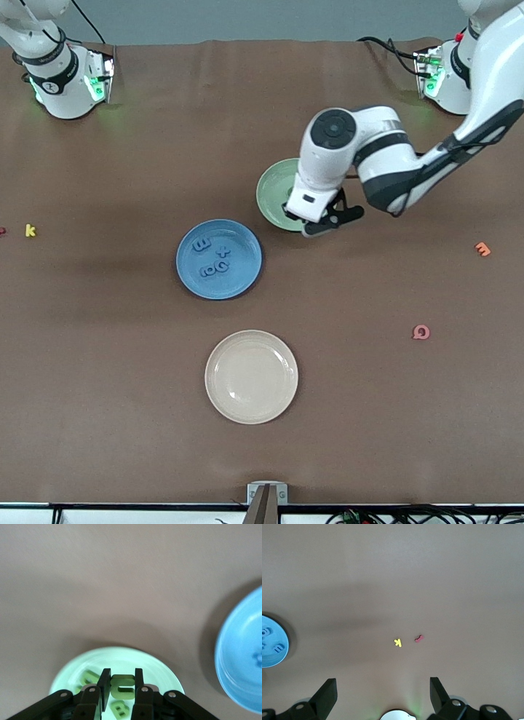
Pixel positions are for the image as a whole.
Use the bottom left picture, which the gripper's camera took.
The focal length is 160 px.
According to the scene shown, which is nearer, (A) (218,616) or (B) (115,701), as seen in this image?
(A) (218,616)

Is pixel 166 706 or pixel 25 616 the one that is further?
pixel 25 616

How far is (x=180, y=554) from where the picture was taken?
206 millimetres

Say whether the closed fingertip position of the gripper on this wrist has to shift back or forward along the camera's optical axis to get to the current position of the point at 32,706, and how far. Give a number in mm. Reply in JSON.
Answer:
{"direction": "back", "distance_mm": 66}

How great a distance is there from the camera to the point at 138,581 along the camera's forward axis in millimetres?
214

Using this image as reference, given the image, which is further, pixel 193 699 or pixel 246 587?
pixel 193 699

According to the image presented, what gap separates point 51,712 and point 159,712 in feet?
0.228

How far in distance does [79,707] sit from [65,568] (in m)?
0.180

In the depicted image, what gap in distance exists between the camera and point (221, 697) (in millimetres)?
254

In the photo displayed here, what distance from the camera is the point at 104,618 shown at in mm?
225

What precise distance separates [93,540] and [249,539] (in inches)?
7.86

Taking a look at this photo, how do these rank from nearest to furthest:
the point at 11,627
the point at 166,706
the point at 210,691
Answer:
the point at 166,706 → the point at 11,627 → the point at 210,691

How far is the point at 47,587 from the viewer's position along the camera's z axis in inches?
8.51

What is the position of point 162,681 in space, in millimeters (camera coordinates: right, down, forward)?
(46, 86, 238)

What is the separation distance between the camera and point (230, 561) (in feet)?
0.682

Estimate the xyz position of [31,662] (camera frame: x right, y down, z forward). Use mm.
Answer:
(-153, 59, 240)

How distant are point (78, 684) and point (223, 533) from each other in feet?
0.953

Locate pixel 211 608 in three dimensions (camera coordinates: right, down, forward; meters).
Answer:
(0.111, -0.022, 0.222)

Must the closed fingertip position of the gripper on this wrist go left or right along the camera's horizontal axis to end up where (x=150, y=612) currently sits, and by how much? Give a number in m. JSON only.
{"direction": "right", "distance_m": 0.036}

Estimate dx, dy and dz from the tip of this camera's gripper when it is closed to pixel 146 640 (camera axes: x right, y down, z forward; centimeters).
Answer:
(3.1, -3.8, 6.8)

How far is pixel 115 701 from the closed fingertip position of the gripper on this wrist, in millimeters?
103

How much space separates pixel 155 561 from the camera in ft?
0.683

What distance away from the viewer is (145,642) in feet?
0.765

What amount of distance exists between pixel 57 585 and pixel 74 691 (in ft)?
0.521

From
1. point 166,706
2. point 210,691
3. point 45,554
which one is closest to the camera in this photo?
point 166,706

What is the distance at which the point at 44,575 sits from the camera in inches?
8.37

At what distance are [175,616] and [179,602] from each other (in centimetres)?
2.1
